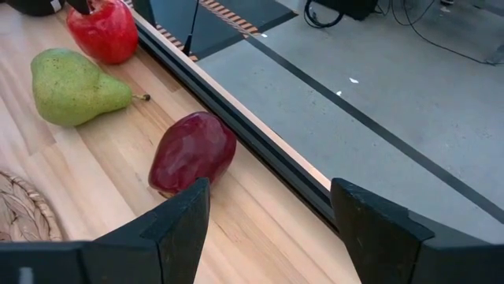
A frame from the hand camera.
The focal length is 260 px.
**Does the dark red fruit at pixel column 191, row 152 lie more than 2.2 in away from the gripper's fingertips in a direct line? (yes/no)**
yes

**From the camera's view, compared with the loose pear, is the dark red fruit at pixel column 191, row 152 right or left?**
right

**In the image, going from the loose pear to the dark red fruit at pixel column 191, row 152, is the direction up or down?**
down

